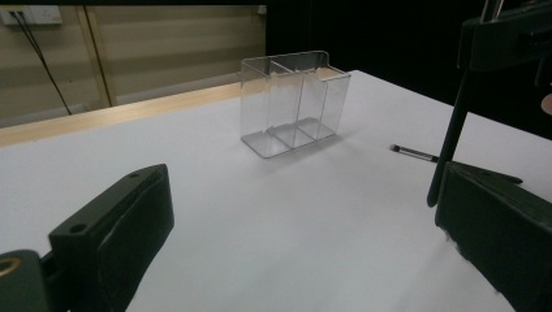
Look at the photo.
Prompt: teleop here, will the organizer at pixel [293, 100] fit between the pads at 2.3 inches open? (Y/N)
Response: N.

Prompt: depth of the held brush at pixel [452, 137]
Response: 6.5 inches.

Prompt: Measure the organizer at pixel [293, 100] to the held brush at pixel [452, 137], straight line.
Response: 6.8 inches.

